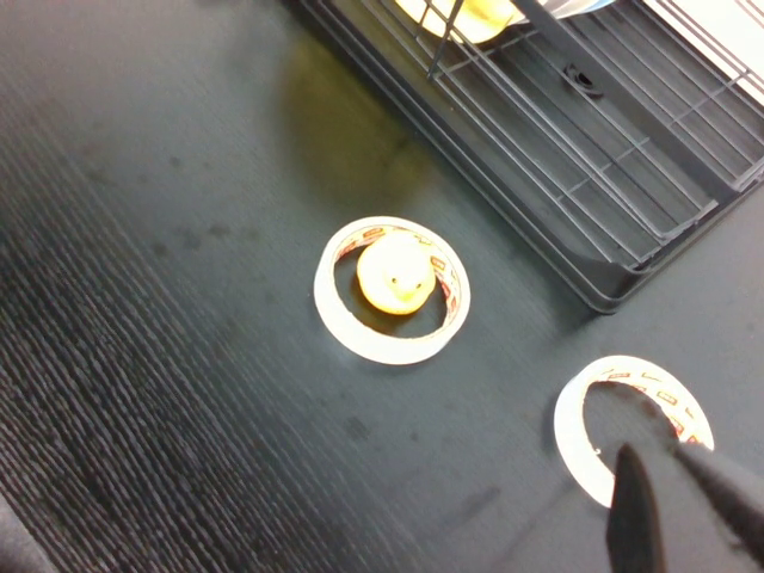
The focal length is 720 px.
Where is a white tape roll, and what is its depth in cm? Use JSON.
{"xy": [373, 345], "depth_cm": 42.0}
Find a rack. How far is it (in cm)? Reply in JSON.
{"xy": [598, 125], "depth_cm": 58.3}
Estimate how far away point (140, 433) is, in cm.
36.8
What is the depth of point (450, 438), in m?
0.417
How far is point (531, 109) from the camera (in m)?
0.553
